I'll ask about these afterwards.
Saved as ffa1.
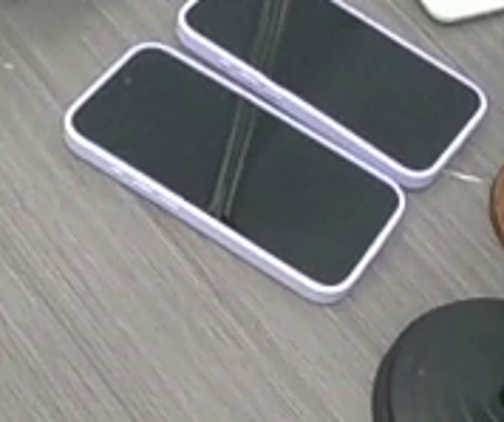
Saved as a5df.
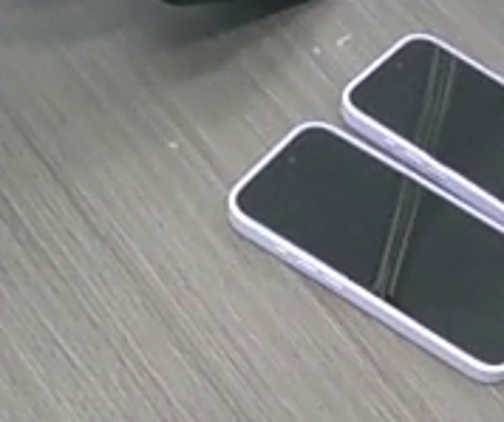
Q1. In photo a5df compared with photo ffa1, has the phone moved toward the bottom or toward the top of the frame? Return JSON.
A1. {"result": "toward the bottom"}

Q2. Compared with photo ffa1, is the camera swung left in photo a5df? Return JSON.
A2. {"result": "yes"}

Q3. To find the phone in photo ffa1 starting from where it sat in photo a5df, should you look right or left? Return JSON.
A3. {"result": "left"}

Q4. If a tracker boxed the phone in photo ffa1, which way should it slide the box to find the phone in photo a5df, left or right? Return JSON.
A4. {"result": "right"}

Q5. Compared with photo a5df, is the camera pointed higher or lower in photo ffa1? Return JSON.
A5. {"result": "lower"}

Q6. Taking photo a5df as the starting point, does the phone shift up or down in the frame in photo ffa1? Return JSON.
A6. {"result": "up"}

